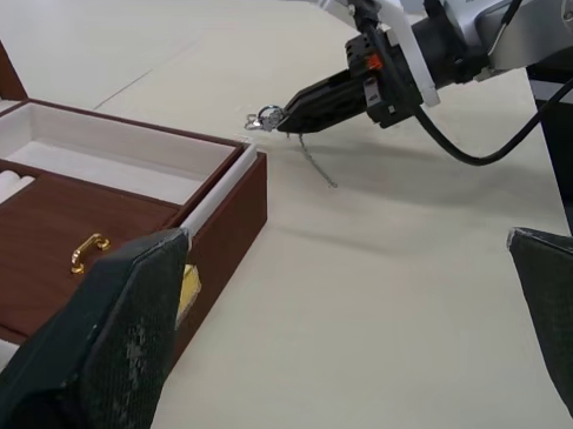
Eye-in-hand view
Input: In this picture, how far from the camera is the point at column 547, row 12? No need to be exact.
Output: 24 centimeters
Input: between the point at column 213, row 160 and the point at column 386, row 155 which is further from camera
Output: The point at column 386, row 155
Input: So how far away from us is the point at column 393, row 79 in this picture? No need to be exact.
Output: 27 centimeters
Input: Depth of the point at column 122, row 373 from the viewer? No need to be exact.
Output: 7 centimeters
Input: How much distance separates the camera from the point at column 351, row 161? No need to be exact.
Output: 35 centimeters
Input: More than 20 centimeters between the camera and the point at column 30, row 139? (yes/no)
Output: Yes
